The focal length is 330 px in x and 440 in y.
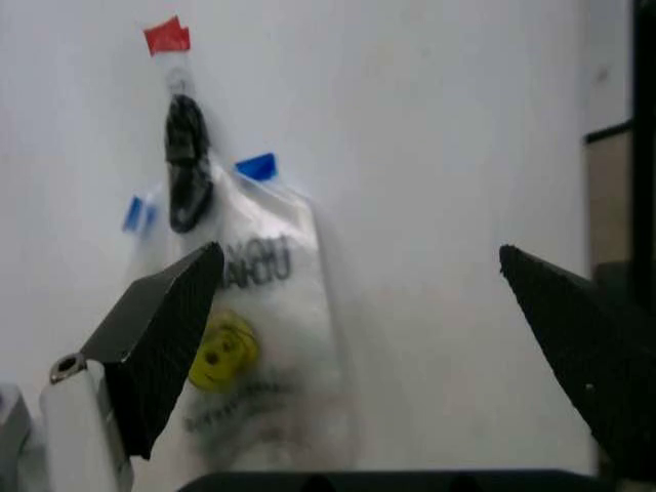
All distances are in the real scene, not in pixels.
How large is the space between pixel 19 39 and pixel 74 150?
123 millimetres

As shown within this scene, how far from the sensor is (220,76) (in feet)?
1.470

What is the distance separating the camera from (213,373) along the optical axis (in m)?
0.465

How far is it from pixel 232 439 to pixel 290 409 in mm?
89

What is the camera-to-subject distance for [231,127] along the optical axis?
46.0cm

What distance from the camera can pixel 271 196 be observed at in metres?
0.459

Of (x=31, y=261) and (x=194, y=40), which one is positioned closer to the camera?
(x=194, y=40)

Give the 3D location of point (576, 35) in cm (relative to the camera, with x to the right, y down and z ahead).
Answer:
(32.0, -20.5, 41.9)

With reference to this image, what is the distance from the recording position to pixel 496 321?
19.56 inches

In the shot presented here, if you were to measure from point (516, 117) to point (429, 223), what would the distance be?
153mm

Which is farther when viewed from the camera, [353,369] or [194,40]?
[353,369]

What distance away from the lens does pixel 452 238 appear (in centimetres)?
47.6

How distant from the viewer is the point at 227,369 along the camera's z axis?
0.477m

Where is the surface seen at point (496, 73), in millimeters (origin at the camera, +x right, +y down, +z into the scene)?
(223, -173, 432)

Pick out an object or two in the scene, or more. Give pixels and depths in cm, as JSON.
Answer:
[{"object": "garbage bag", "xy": [246, 339], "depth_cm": 47.7}]

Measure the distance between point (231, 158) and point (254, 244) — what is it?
0.327 feet

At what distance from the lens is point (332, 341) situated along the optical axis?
1.499 ft
